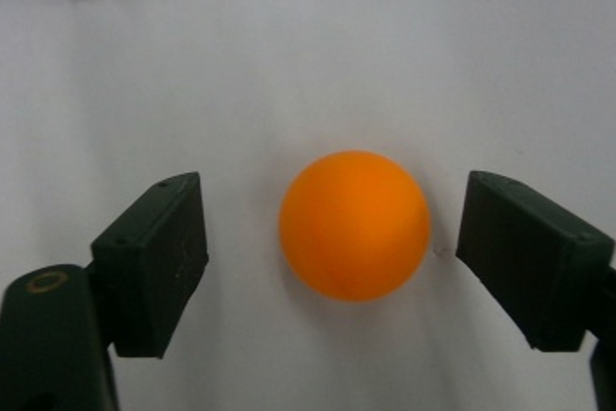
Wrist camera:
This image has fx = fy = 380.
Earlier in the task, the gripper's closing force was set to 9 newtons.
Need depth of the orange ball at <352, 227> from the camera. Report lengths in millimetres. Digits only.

88

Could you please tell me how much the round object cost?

Sorry, I can't tell from the photo.

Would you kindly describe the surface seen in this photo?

It is a plain, smooth-looking surface in a pale grey or white colour.

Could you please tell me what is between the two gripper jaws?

An orange ball.

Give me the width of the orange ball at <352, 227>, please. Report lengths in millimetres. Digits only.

39

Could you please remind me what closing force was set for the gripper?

9 newtons.

